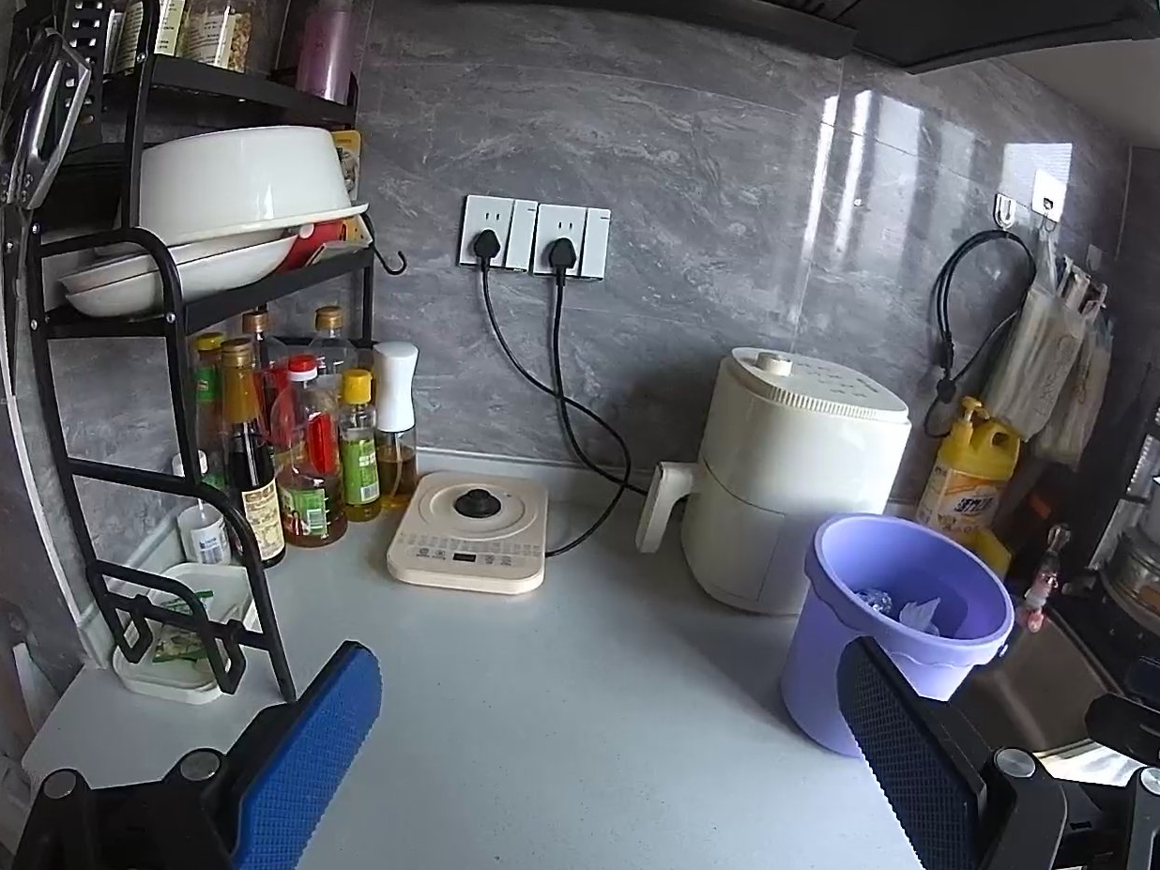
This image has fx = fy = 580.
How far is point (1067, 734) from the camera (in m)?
0.56
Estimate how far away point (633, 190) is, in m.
0.62
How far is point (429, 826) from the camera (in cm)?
34.8
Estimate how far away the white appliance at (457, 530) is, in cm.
67.1
